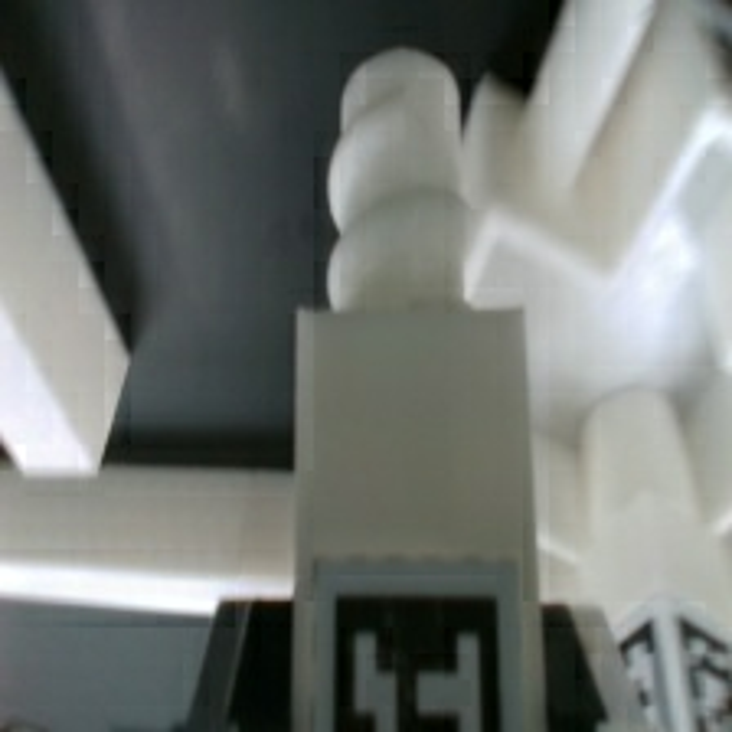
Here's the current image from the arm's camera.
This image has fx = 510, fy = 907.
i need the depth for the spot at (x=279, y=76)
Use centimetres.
It's 14.2 centimetres away.
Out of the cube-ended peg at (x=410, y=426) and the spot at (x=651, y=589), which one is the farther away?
It would be the spot at (x=651, y=589).
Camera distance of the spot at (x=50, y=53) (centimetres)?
14.5 centimetres, roughly.
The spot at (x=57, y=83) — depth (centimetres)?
Depth: 15.0 centimetres.
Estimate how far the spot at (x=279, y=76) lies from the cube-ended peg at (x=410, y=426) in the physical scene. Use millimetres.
They're about 92 millimetres apart.
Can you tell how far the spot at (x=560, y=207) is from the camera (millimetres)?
Approximately 123 millimetres.
